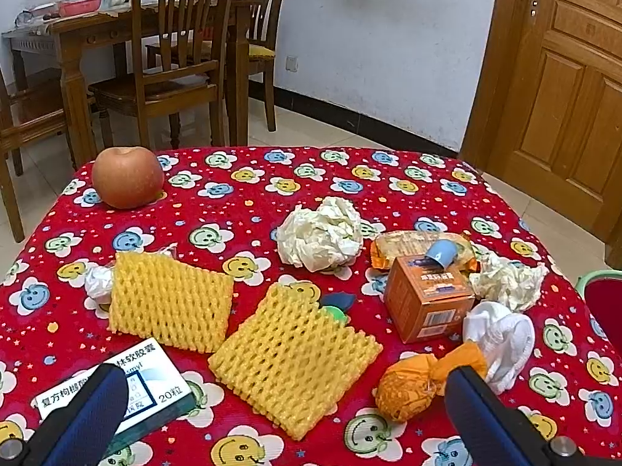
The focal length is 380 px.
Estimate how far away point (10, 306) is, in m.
0.248
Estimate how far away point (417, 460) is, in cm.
18.6
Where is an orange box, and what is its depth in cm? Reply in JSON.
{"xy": [428, 302], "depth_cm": 23.0}
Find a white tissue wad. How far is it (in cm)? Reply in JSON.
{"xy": [319, 238], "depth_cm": 29.2}
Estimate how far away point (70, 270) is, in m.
0.287
